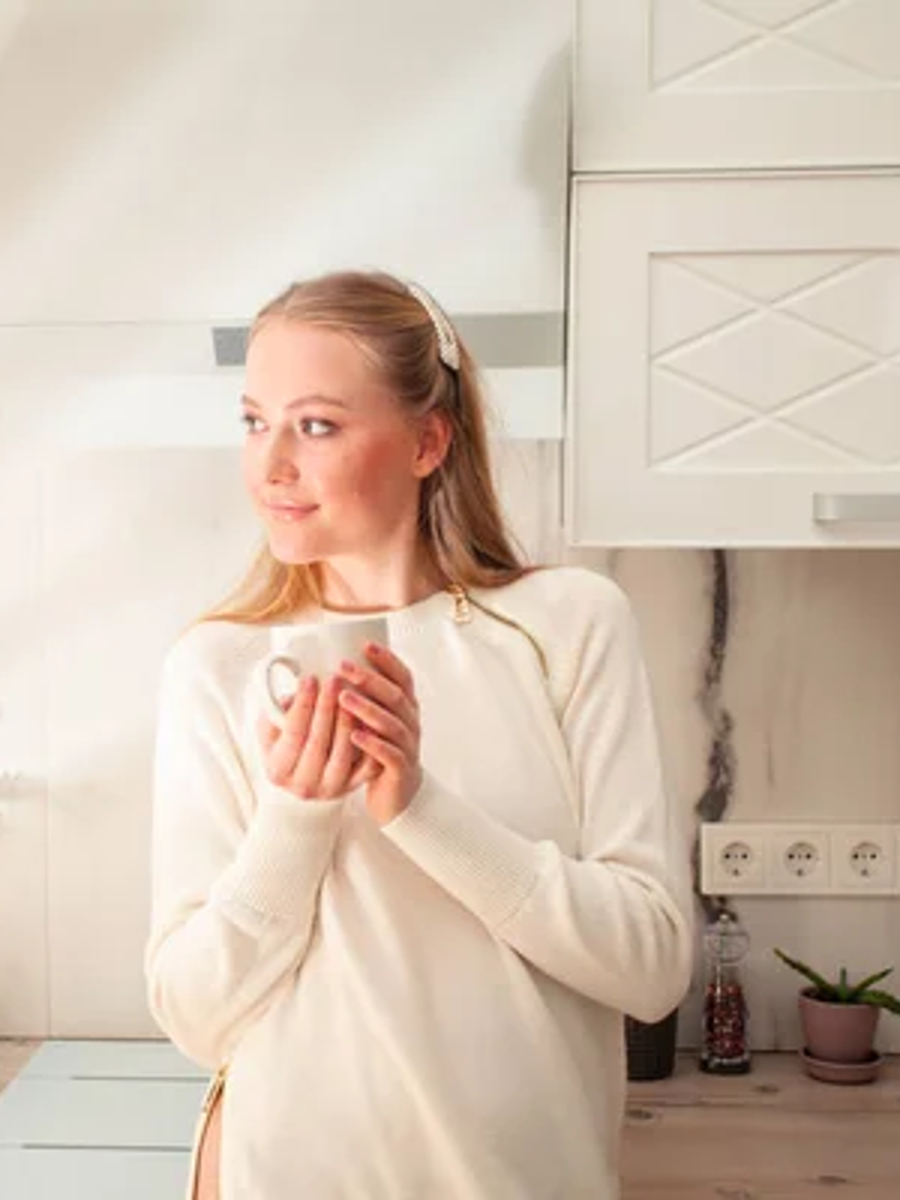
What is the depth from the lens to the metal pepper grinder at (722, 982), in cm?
181.1
